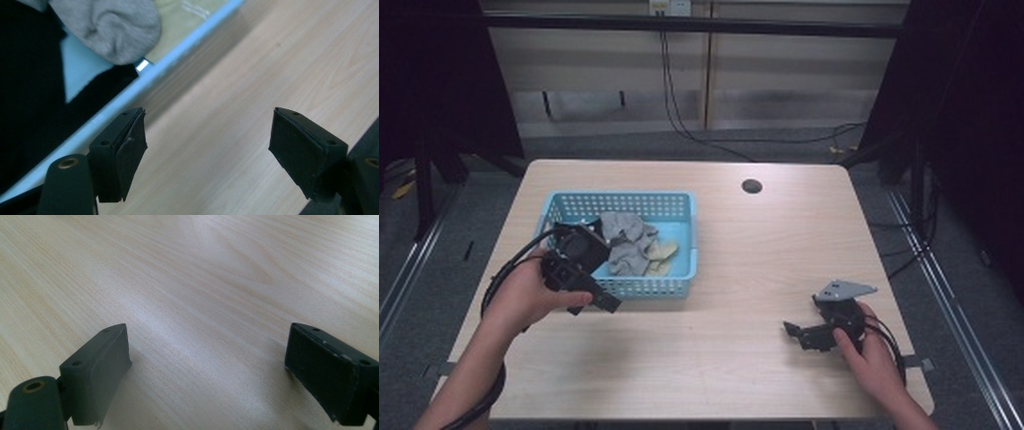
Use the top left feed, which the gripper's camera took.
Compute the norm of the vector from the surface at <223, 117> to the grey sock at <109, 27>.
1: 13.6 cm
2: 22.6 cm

1

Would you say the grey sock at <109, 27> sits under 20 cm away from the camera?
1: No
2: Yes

2

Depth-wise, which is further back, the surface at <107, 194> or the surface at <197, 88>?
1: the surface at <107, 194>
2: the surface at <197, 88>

2

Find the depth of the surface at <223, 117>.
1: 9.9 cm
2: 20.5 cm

2

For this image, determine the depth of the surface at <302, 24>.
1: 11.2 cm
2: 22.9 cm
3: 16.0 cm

2

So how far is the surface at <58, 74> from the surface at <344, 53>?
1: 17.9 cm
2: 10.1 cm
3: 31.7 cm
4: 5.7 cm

3

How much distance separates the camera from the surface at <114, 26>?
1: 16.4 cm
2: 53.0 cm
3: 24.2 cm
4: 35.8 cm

1

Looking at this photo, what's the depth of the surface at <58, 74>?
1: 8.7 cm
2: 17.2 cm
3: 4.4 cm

2

